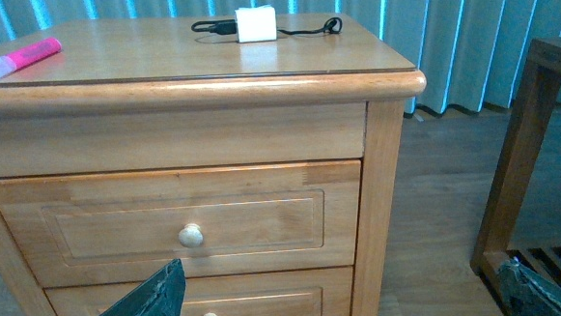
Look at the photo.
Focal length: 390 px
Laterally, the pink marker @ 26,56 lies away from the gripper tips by 287 millimetres to the left.
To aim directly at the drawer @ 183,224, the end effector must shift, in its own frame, down.
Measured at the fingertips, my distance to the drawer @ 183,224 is 348 millimetres.
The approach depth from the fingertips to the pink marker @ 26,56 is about 315 millimetres.
